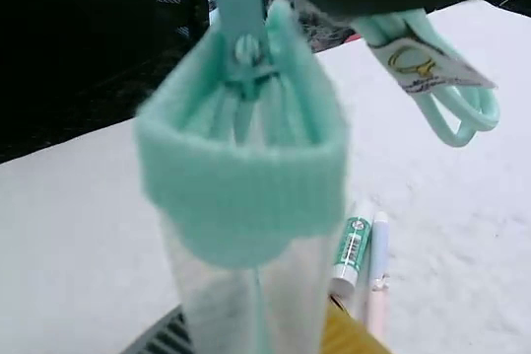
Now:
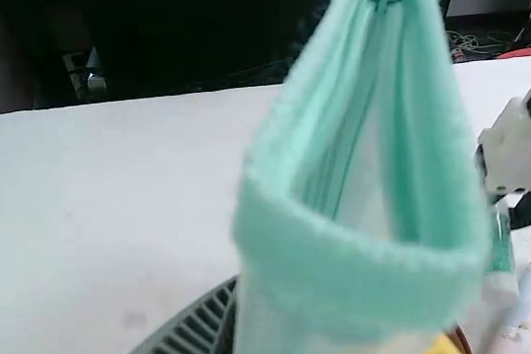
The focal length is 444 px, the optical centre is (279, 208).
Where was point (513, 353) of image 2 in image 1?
[385, 302]
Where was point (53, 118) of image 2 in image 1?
out of view
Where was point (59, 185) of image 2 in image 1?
out of view
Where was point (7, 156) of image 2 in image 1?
out of view
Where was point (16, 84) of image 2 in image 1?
out of view
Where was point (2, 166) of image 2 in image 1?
out of view
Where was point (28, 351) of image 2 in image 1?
out of view
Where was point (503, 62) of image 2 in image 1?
[336, 51]
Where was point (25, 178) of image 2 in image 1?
out of view
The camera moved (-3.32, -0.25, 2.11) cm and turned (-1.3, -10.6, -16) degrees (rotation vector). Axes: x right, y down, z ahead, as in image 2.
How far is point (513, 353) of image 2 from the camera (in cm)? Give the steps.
Same point in image 1: (385, 302)
Lens distortion: small
With the camera's turn undone = (385, 302) rotated by (1.3, 10.6, 16) degrees = (444, 335)
Disparity in x = 444 − 513 = -69 px
Pixels from centre = 444 − 279 = 165 px
Depth = (focal length × move right − pixels from centre × move ahead) ÷ disparity = (444 × (-3.32) − 165 × 2.11) ÷ (-69) = (-1474.08 − 348.15) ÷ (-69) = -1822.23 ÷ (-69) = 26.4 cm
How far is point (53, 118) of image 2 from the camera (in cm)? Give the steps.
Same point in image 1: out of view, so can't triangulate
Estimated depth ≈ 43.7 cm
